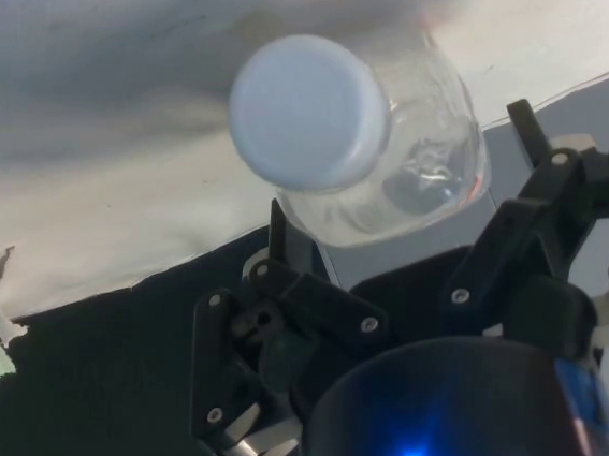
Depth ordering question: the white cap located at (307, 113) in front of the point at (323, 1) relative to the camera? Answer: yes
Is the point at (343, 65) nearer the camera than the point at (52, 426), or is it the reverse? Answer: the point at (343, 65)
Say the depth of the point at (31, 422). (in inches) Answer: 34.6 inches
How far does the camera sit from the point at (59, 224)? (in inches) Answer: 12.9 inches
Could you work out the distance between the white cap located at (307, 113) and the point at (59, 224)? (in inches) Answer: 9.1 inches
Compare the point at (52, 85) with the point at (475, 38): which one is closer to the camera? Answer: the point at (52, 85)
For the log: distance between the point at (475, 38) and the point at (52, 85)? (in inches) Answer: 6.8 inches
